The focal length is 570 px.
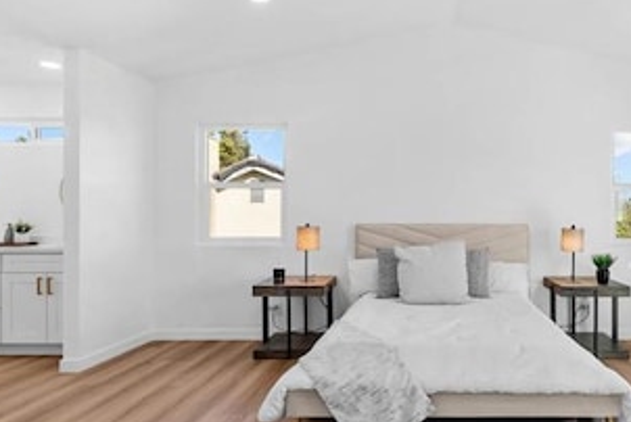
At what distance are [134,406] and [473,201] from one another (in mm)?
3157

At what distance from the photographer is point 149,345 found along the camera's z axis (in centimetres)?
551

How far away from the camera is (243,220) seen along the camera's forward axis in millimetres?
5745

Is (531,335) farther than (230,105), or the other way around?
(230,105)

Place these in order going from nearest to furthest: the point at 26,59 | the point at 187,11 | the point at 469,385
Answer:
1. the point at 469,385
2. the point at 187,11
3. the point at 26,59

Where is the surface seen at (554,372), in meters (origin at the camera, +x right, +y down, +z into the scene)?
(1.17, 0.79, 2.57)

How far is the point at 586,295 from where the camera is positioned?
4.36 m

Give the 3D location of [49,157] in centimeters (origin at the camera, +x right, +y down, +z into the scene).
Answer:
(-241, -49, 614)

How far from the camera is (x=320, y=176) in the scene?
549 cm

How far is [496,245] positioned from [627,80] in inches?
79.3

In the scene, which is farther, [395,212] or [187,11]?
[395,212]

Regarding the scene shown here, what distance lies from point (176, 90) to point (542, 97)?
3445 mm

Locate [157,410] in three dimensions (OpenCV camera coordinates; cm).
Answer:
(-88, 118, 361)

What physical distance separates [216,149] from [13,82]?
1.95 m

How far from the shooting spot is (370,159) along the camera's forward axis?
5389 mm

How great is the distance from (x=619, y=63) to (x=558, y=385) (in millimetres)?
3696

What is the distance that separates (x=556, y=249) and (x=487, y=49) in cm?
199

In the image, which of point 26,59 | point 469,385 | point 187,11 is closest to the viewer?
point 469,385

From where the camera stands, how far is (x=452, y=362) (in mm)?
2727

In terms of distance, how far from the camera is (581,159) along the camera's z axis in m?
4.95

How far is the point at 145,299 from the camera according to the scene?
18.6 feet

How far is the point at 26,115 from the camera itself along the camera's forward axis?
6292mm

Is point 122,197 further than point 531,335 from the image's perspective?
Yes
